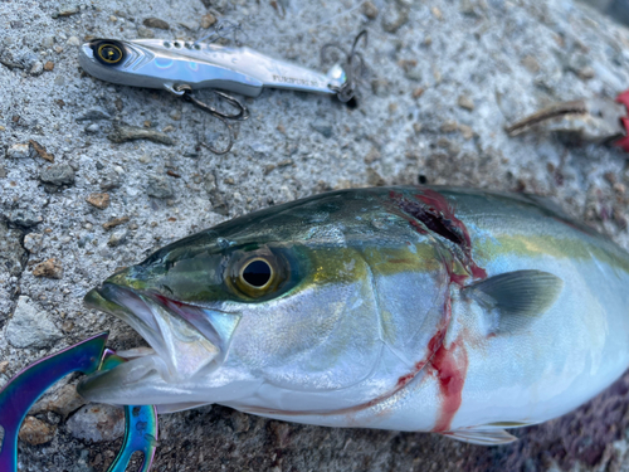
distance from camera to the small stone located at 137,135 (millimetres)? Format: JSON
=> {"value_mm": 210}
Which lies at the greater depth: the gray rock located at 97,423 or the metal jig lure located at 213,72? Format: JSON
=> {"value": "metal jig lure"}
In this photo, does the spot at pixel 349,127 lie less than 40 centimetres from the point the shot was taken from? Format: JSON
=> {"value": true}
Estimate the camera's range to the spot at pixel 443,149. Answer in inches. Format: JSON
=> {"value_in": 10.3}
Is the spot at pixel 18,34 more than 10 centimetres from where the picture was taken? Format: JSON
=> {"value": true}
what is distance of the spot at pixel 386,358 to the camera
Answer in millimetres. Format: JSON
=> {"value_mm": 162}
